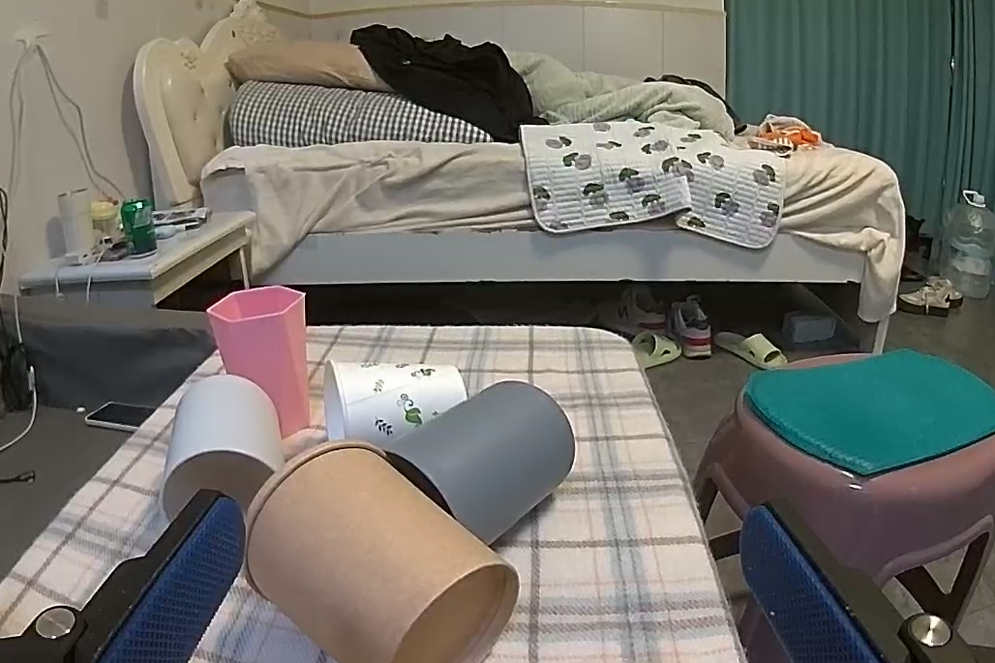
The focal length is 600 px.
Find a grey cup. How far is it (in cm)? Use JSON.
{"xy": [497, 450], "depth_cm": 28.8}
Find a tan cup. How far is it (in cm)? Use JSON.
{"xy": [352, 555], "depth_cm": 19.8}
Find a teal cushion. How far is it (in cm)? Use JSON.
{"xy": [874, 415], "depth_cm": 47.0}
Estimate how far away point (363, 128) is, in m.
1.559
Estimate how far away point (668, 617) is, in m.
0.245
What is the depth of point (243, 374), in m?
0.375
